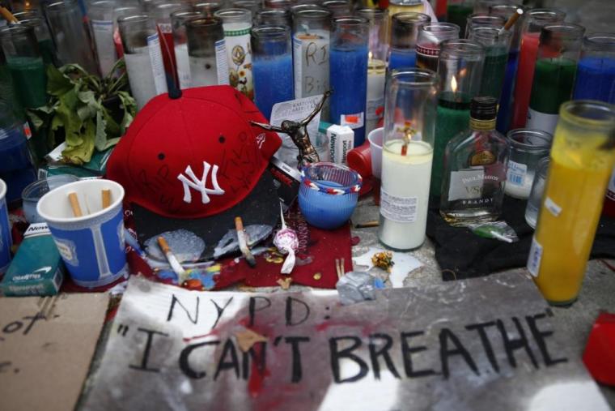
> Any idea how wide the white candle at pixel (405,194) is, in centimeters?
about 5.2 centimetres
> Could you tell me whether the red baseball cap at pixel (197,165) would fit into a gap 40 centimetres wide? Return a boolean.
true
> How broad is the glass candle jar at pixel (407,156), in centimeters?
about 5.3 centimetres
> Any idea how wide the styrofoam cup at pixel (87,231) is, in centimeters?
about 7.4 centimetres
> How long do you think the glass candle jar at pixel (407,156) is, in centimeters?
about 19.5 centimetres
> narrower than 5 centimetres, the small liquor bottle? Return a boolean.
false
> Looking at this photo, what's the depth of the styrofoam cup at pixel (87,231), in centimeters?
about 81.9 centimetres
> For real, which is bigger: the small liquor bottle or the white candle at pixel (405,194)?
the small liquor bottle
